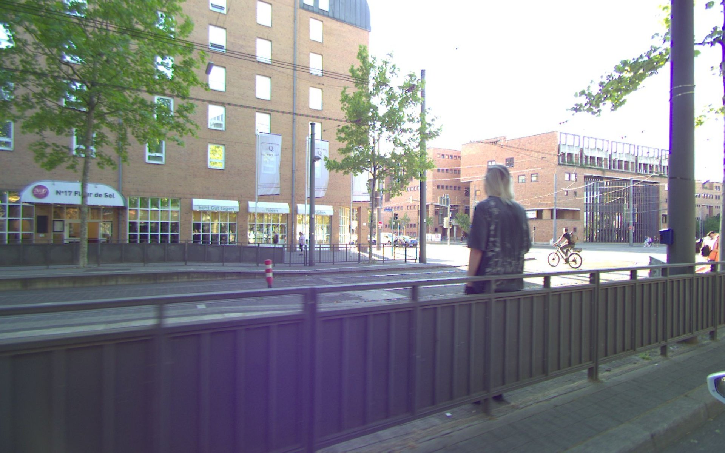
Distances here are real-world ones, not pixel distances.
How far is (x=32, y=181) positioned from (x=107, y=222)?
4471 millimetres

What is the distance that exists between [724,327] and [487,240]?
504 cm

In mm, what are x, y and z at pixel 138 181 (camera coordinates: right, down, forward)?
(-15041, -3023, 24642)

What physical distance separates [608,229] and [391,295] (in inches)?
3101

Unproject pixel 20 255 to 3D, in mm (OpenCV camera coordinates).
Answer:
(-11497, 852, 12384)

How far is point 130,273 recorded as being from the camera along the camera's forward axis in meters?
11.1

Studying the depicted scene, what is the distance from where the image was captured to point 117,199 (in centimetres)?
2174

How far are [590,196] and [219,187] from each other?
7067 centimetres

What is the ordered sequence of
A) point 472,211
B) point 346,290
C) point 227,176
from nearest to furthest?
1. point 472,211
2. point 346,290
3. point 227,176

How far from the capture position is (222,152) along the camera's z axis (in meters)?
27.3

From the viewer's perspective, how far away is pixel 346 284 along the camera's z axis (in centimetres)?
1081

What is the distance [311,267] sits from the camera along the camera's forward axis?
47.9 ft

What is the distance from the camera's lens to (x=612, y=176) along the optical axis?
77.8 meters

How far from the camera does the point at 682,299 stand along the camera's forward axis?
4.49 metres

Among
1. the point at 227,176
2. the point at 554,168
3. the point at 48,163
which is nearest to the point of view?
the point at 48,163

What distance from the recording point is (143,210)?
989 inches

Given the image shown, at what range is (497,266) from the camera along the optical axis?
2840 mm

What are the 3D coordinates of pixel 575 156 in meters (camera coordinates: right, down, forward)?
(40.46, -13.37, 71.45)

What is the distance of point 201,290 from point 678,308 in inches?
367

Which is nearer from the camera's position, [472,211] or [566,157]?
[472,211]

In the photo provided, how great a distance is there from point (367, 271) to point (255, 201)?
16.7m

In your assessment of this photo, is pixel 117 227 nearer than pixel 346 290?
No

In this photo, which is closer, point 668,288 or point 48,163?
point 668,288
